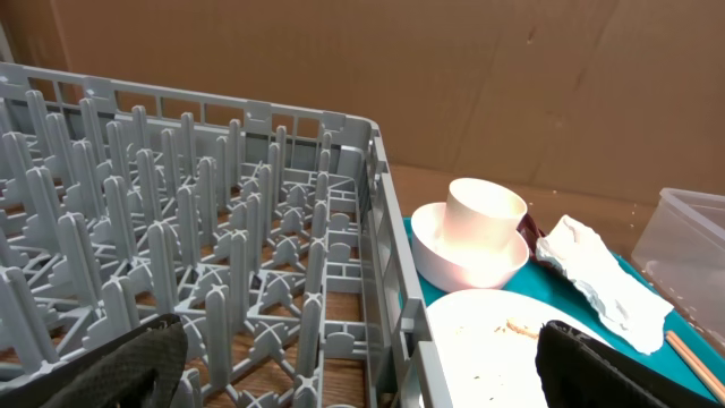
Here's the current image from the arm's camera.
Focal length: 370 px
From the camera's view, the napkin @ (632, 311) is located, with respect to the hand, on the right.
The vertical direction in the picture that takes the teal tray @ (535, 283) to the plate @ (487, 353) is down.
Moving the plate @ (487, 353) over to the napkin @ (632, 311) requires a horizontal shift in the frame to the right.
